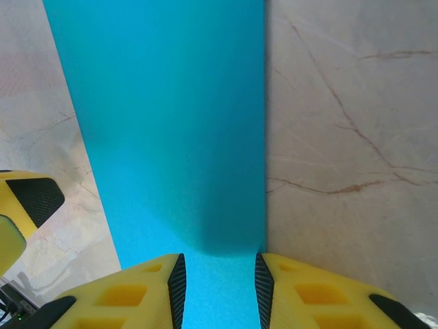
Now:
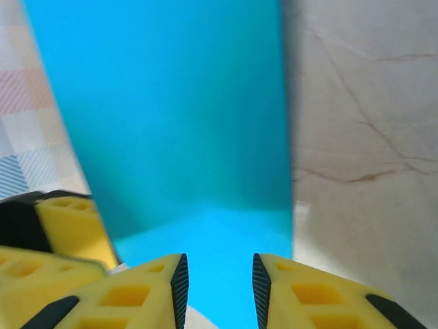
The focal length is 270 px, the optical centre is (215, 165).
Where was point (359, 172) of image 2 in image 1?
[342, 182]
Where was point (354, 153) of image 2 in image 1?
[336, 161]
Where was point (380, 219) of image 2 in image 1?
[364, 232]
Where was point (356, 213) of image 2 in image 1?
[338, 226]
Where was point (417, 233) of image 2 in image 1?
[404, 246]
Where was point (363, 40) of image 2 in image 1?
[349, 33]
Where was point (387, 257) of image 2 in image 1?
[371, 270]
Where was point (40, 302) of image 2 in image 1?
out of view
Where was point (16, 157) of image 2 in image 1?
out of view
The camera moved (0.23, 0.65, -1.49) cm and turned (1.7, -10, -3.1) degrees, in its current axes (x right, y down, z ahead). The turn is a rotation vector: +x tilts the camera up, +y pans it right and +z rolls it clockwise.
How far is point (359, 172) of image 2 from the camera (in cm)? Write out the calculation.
Match in image 1: (342, 182)
Lens distortion: small
With the camera's turn undone = (342, 182) rotated by (-1.7, 10, 3.1) degrees = (404, 201)
Shift in x = 404 − 359 = 45 px
Pixels from centre = 404 − 215 = 189 px
Depth = (focal length × move right − pixels from centre × move ahead) ÷ shift = (270 × 0.23 − 189 × (-1.49)) ÷ 45 = (62.1 − (-281.61)) ÷ 45 = 343.71 ÷ 45 = 7.6 cm
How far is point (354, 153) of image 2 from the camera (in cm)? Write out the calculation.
Match in image 1: (336, 161)
Lens distortion: small
With the camera's turn undone = (336, 161) rotated by (-1.7, 10, 3.1) degrees = (398, 178)
Shift in x = 398 − 354 = 44 px
Pixels from centre = 398 − 215 = 183 px
Depth = (focal length × move right − pixels from centre × move ahead) ÷ shift = (270 × 0.23 − 183 × (-1.49)) ÷ 44 = (62.1 − (-272.67)) ÷ 44 = 334.77 ÷ 44 = 7.6 cm
